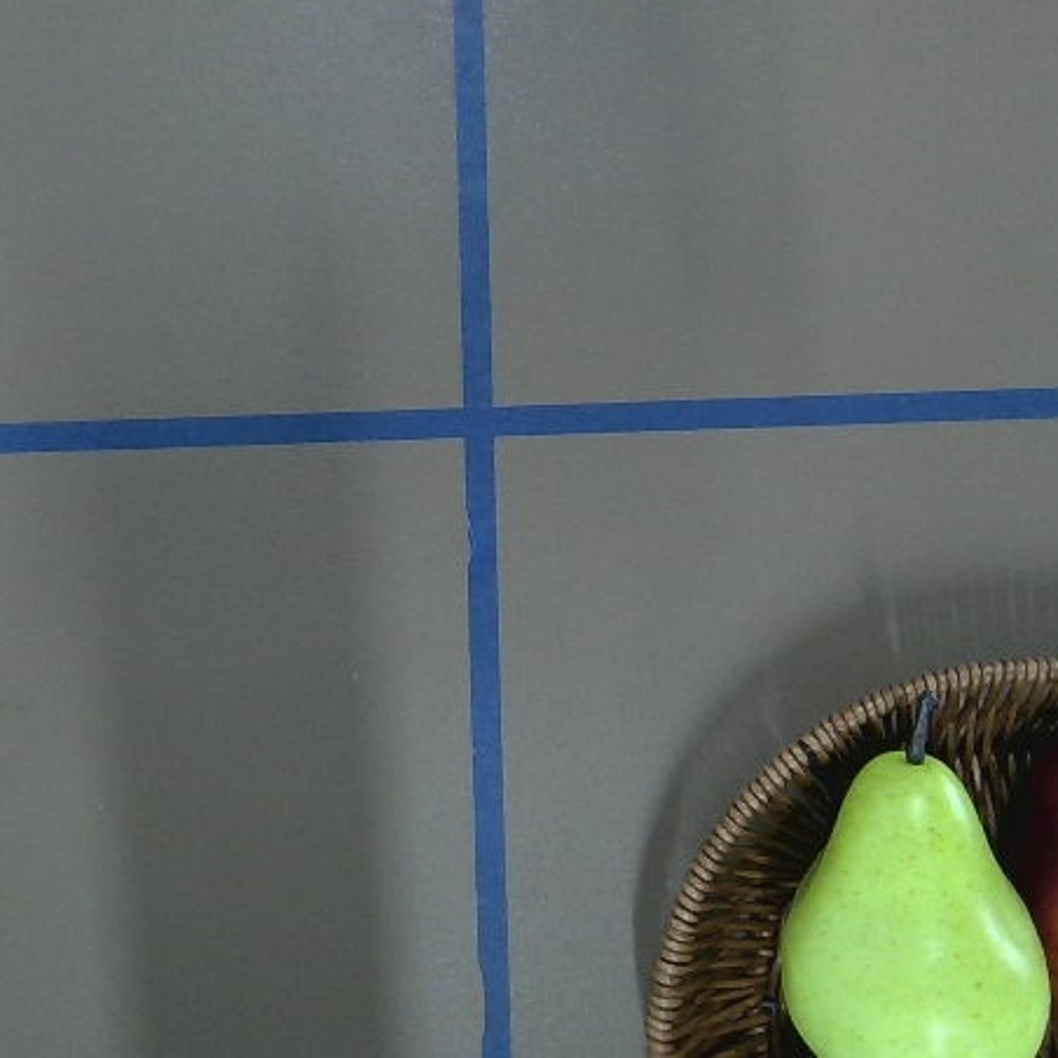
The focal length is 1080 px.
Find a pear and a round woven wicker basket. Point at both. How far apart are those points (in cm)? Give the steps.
Pear: at (909, 953), depth ≈ 28.7 cm
Round woven wicker basket: at (712, 998), depth ≈ 33.6 cm
Offset across the image ≈ 5.5 cm
Depth offset = 33.6 − 28.7 = 4.9 cm
Straight-line distance = √(offset across the image² + depth offset²) = √(5.5² + 4.9²) = 7.4 cm
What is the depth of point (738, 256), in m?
0.359
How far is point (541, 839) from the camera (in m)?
0.360
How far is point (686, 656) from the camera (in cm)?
35.8
